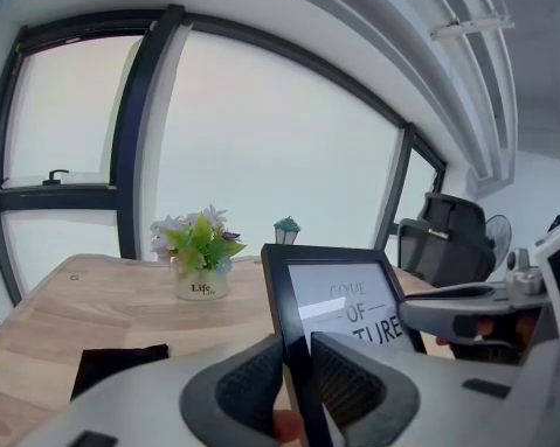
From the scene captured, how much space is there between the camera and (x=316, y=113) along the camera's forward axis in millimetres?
910

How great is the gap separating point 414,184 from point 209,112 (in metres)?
1.662

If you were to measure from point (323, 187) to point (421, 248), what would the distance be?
63.3 cm

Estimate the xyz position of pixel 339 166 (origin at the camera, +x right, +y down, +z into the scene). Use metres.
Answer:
(0.365, -0.363, 1.044)

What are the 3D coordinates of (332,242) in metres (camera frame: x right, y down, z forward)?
(0.360, 0.125, 1.160)

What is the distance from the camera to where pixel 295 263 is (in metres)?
0.128

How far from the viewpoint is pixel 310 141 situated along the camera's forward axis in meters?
0.937

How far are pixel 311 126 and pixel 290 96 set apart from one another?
7.78 inches

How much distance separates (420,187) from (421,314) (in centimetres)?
183.9

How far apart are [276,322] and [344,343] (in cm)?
4.5

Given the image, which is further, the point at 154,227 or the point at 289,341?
the point at 154,227

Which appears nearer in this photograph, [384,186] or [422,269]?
[422,269]

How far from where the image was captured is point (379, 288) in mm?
139

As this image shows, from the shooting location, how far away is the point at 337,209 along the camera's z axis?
43.72 inches

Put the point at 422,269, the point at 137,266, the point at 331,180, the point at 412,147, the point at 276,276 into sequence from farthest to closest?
the point at 412,147 > the point at 331,180 > the point at 422,269 > the point at 137,266 > the point at 276,276

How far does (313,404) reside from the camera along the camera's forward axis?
77 millimetres

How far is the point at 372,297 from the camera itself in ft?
0.435

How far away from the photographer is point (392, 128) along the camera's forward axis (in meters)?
1.139

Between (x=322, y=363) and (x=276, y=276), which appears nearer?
(x=322, y=363)

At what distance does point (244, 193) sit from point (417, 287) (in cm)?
90.7

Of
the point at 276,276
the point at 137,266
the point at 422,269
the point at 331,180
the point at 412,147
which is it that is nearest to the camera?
the point at 276,276

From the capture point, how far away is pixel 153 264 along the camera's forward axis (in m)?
0.450

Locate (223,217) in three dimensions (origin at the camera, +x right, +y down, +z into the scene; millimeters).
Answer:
(-150, -17, 462)
